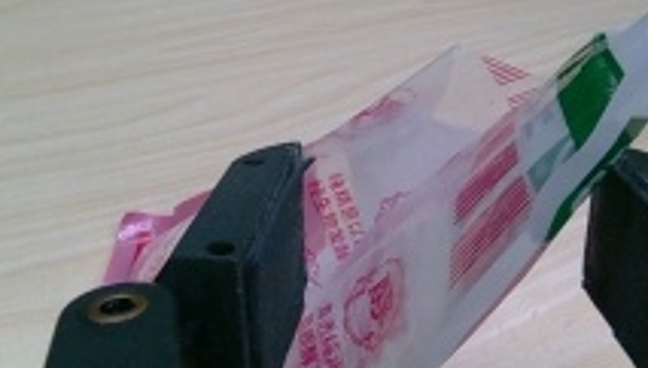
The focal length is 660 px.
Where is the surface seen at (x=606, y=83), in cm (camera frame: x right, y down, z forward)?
(4.0, -1.4, 8.9)

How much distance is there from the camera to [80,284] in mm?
268

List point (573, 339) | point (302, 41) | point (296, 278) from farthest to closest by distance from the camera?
point (302, 41) → point (573, 339) → point (296, 278)

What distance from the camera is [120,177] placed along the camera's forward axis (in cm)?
31.2

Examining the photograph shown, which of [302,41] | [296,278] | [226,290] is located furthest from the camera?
[302,41]

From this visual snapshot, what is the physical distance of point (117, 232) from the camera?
0.287 meters

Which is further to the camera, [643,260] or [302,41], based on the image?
[302,41]

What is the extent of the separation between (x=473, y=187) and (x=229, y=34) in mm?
324

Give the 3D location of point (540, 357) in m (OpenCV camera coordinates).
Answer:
(0.086, 0.069, 0.252)

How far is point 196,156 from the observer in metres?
0.324

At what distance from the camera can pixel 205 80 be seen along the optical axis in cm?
36.8

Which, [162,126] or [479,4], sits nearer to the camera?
[162,126]

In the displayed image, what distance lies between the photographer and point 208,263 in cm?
7.7

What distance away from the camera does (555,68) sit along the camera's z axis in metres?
0.402

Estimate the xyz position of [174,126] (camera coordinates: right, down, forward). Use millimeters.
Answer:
(-72, -28, 339)

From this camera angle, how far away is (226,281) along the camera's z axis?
7.7cm

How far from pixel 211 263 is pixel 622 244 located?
0.188ft

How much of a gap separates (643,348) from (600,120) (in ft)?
0.105

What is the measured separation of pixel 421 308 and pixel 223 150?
0.239 m

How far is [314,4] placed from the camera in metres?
0.436

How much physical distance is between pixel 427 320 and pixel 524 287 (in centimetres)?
19.3

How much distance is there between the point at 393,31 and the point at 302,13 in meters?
0.059

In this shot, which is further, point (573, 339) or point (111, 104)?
point (111, 104)
